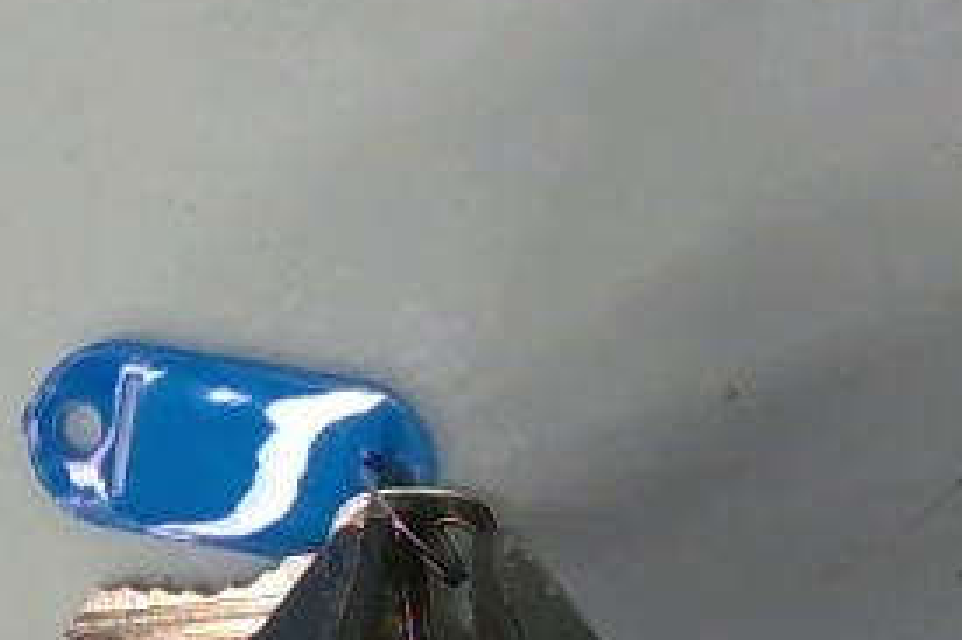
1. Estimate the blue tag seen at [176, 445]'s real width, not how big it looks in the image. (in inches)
0.9
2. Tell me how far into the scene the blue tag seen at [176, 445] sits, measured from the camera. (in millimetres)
162
